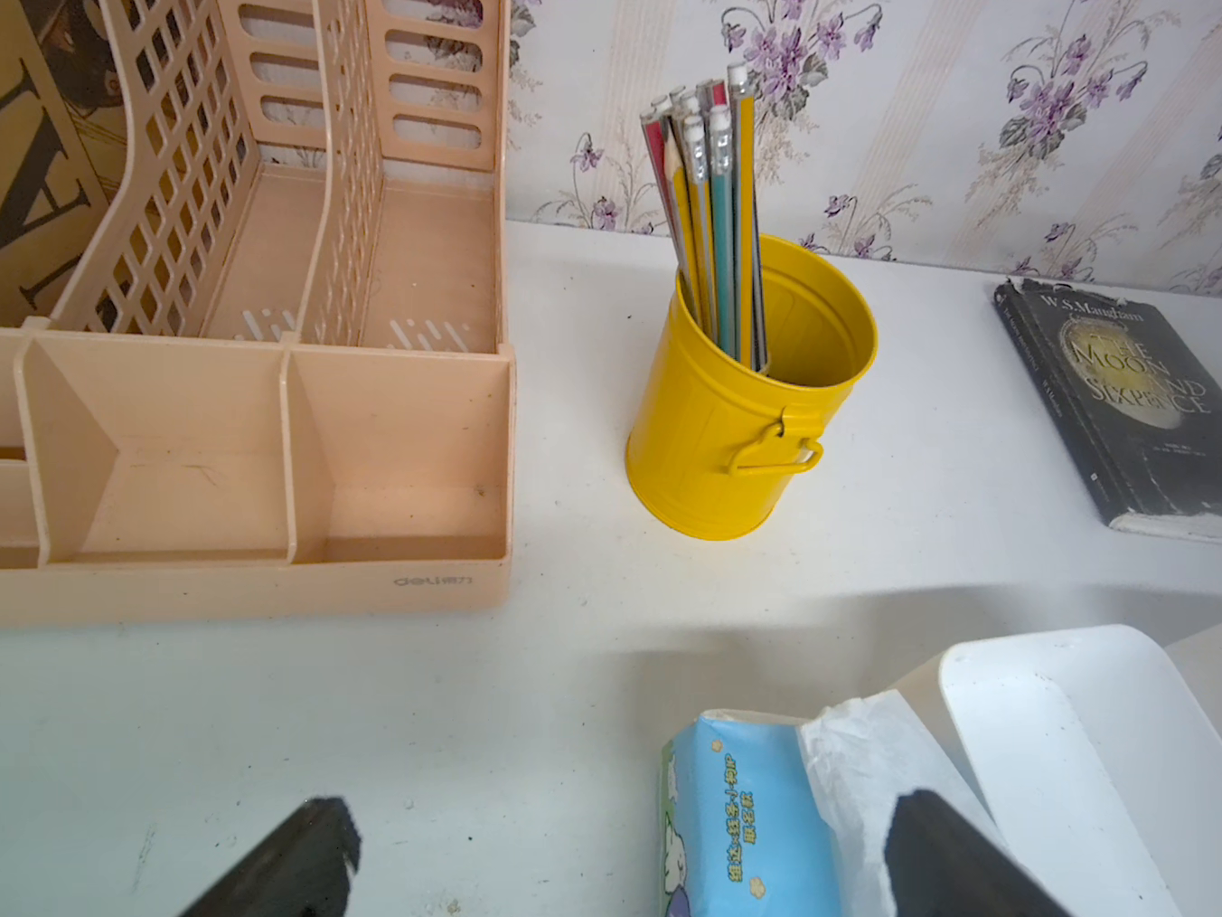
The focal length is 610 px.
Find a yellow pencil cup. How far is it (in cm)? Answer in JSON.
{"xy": [729, 426], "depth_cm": 26.2}
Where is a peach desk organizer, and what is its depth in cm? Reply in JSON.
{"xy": [61, 471], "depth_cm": 21.9}
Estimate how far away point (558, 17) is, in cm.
37.7
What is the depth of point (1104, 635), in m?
0.280
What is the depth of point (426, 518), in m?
0.295
